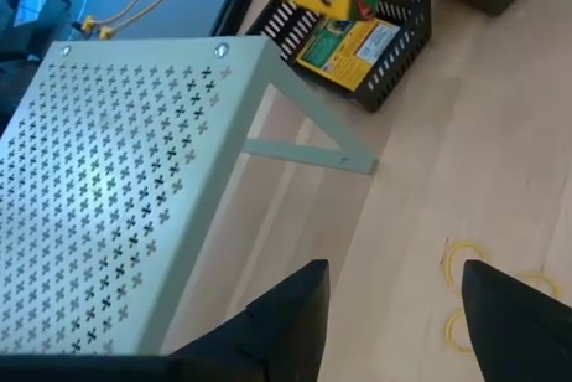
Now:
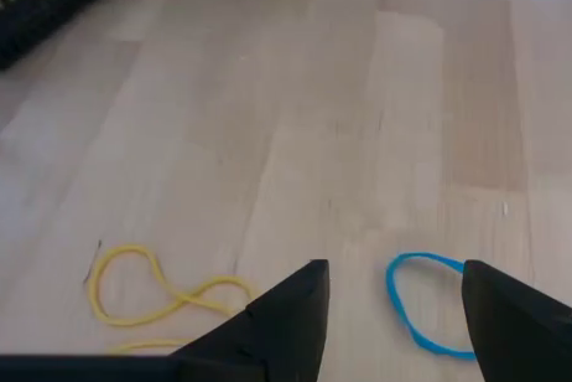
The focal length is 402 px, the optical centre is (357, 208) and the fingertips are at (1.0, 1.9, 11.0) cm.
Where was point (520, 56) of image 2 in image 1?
out of view
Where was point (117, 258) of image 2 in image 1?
[459, 250]
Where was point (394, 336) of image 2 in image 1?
out of view
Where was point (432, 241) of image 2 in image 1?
out of view
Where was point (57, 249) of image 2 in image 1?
[422, 240]
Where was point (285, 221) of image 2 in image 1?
out of view
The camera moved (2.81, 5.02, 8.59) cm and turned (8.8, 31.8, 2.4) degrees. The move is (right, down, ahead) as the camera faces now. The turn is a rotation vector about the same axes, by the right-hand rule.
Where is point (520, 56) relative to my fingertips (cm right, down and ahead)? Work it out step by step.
Match in image 1: out of view, so can't triangulate
Depth by eye ~ 26.3 cm
Right of the camera = (x - centre x) * depth / focal length = (520 - 357) * 26.3 / 402 = 10.7 cm
Down from the camera = (y - centre y) * depth / focal length = (56 - 208) * 26.3 / 402 = -9.9 cm
From the fingertips = (right, down, depth) - fingertips = (10.7, -9.9, 26.3) - (1.0, 1.9, 11.0) = (9.7, -11.8, 15.3) cm
Is that point where the fingertips would close? no
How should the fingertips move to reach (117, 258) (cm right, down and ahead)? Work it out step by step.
Match in image 1: (459, 250)
Lens distortion: small
Without the rotation = (459, 250) rotated by (-8.8, -31.8, -2.4) degrees = (232, 317)
Disparity in x = 232 - 117 = 115 px
Pixels from centre = 232 - 357 = -125 px
Depth = (focal length * move right - pixels from centre * move ahead) / disparity = (402 * 2.81 - (-125) * 8.59) / 115 = (1129.62 - (-1073.75)) / 115 = 2203.37 / 115 = 19.2 cm
Right of the camera ~ -11.7 cm
Down from the camera ~ 2.4 cm
From the fingertips = (right, down, depth) - fingertips = (-11.7, 2.4, 19.2) - (1.0, 1.9, 11.0) = (-12.7, 0.5, 8.2) cm
Is that point where the fingertips would close? no
